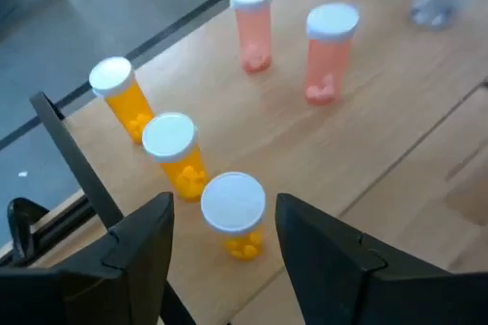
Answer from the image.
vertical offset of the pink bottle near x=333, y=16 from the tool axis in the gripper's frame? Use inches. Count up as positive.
2.7
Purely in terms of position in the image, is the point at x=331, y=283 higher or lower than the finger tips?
lower
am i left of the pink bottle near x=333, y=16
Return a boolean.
true
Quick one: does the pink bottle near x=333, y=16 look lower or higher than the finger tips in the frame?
higher
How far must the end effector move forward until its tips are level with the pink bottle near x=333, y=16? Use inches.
4.1
